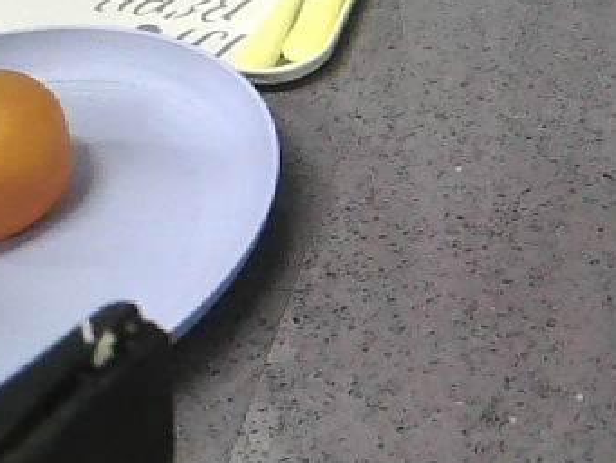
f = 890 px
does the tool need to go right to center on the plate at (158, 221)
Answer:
No
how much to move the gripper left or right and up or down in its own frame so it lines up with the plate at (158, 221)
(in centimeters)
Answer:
12.0 cm to the left, 10.4 cm down
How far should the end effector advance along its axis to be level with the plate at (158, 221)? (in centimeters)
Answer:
~23.9 cm
